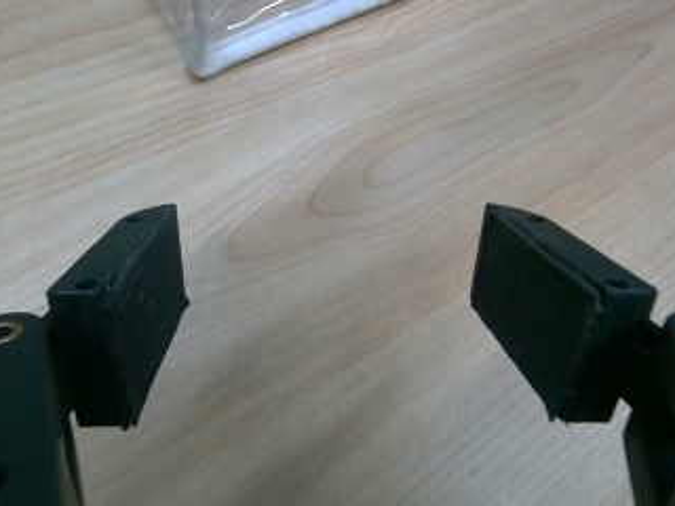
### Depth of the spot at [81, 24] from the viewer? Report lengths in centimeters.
17.0 centimeters

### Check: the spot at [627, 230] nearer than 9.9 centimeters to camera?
no

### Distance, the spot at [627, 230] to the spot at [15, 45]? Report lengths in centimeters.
22.7 centimeters

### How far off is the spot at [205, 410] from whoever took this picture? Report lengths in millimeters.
113 millimeters

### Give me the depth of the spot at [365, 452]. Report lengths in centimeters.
11.4 centimeters

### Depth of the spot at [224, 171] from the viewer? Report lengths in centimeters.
14.8 centimeters

